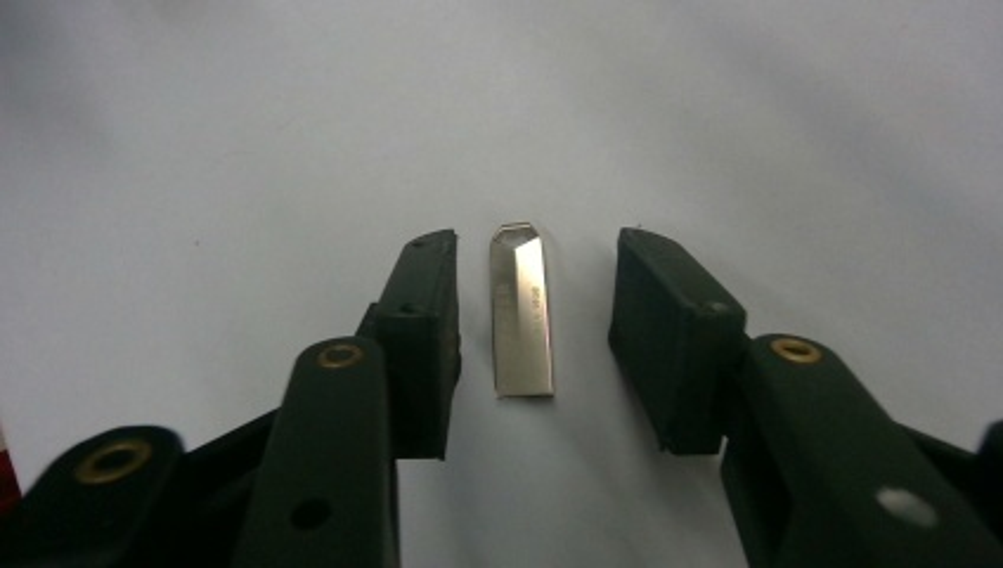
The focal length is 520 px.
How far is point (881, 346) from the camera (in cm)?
9.8
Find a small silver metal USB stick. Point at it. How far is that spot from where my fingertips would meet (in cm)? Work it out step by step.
Where the fingertips would meet: at (541, 313), depth ≈ 11.2 cm
Small silver metal USB stick: at (523, 313), depth ≈ 11.2 cm
Forward = object depth − fingertip depth = 11.2 − 11.2 = 0.0 cm
Right of the fingertips ≈ -0.4 cm
Down from the fingertips ≈ 0.0 cm
Total distance = √(forward² + right² + down²) = √(0.0² + (-0.4)² + 0.0²) = 0.4 cm
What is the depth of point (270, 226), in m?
0.134
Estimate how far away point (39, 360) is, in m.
0.137
